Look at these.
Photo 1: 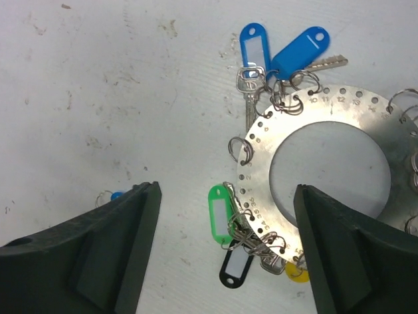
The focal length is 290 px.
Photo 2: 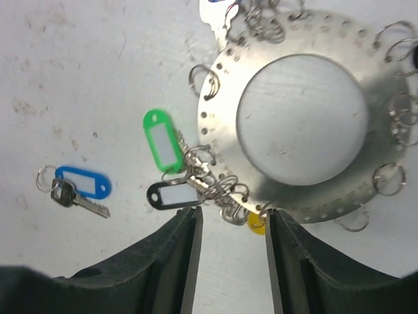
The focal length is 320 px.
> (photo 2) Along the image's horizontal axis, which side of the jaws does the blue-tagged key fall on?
Left.
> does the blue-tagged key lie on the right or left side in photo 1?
Right.
